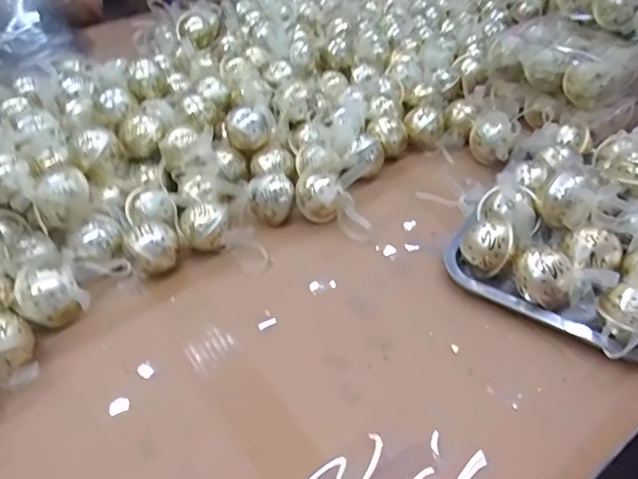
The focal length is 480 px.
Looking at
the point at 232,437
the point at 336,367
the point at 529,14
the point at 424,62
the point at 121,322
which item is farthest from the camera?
the point at 529,14

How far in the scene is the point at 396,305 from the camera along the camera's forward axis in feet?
1.524

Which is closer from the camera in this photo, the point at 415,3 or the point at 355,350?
the point at 355,350

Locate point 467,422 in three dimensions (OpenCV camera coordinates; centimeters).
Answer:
(11.6, 14.2, 37.5)

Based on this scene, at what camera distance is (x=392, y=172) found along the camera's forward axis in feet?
2.049

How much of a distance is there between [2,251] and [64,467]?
21.9cm

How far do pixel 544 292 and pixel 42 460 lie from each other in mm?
429

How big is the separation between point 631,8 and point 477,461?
24.82 inches

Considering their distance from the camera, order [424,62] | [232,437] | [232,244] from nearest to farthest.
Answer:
[232,437]
[232,244]
[424,62]

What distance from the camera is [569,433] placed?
0.369 m

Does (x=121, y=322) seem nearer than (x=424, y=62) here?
Yes

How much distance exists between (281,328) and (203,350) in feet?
0.242

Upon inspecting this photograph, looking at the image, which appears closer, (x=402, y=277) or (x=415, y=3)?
(x=402, y=277)

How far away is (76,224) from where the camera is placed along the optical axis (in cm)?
49.6

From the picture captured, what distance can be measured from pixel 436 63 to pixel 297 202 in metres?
0.365

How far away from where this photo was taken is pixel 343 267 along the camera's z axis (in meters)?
0.502

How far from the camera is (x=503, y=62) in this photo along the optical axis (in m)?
0.670

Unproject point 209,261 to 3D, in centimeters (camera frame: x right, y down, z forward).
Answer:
(-11.8, 2.3, 51.5)

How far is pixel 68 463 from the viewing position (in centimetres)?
36.6

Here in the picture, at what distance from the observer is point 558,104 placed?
648mm

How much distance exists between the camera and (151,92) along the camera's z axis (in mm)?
613

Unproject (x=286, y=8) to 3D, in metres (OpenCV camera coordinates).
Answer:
(-0.058, -0.416, 0.869)

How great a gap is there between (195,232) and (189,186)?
68mm
